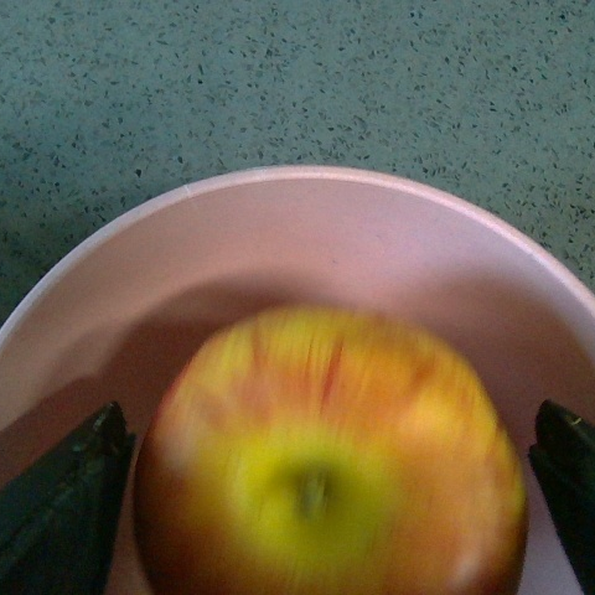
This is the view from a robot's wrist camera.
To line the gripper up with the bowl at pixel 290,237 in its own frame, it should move 0.6 centimetres left and 2.6 centimetres up.
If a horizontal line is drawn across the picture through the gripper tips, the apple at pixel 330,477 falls below it.
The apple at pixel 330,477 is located 2.8 centimetres from the end effector's fingertips.
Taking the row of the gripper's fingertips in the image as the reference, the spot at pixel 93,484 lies below it.
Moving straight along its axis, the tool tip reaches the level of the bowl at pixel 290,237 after 2.8 centimetres.
